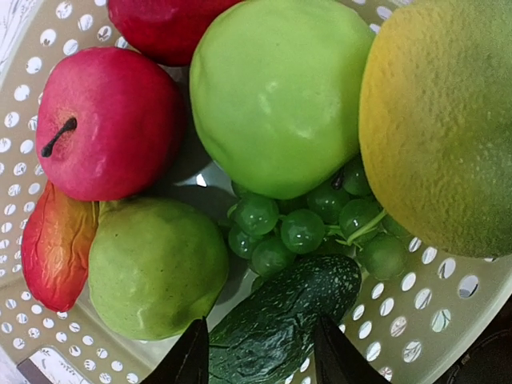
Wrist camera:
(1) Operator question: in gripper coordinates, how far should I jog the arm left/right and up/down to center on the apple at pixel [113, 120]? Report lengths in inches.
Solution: left 2.1 inches; up 2.9 inches
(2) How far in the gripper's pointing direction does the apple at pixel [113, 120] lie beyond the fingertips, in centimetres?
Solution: about 2.6 centimetres
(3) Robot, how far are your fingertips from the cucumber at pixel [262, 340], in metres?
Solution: about 0.010 metres
